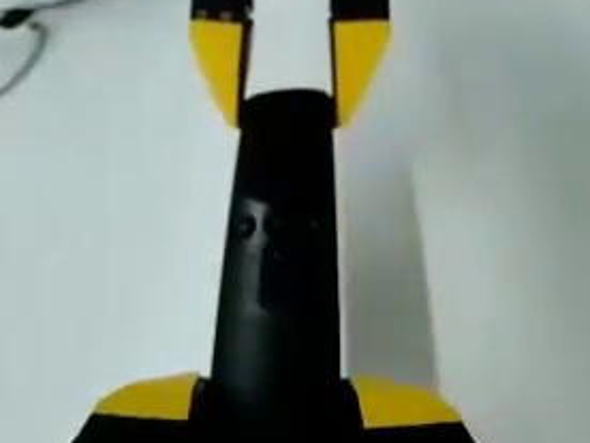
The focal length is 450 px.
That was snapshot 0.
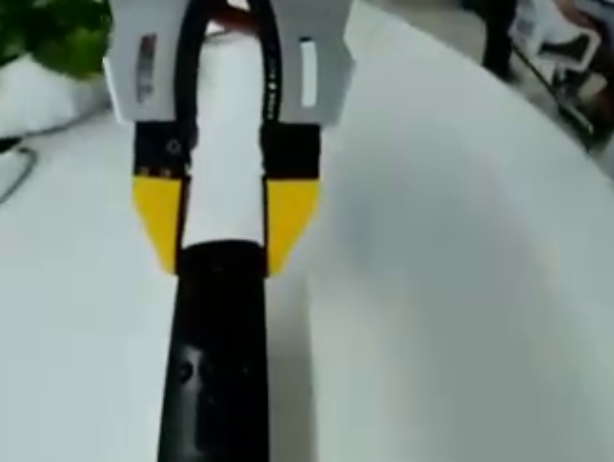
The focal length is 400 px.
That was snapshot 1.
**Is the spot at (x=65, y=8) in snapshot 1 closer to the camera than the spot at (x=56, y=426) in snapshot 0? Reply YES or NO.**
NO

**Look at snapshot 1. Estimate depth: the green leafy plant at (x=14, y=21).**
About 13.3 inches

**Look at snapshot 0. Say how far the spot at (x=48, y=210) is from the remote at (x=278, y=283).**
About 9.7 inches

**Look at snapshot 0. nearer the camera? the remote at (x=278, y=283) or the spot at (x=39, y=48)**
The remote at (x=278, y=283)

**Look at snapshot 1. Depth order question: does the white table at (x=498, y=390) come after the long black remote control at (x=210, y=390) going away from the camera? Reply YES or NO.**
YES

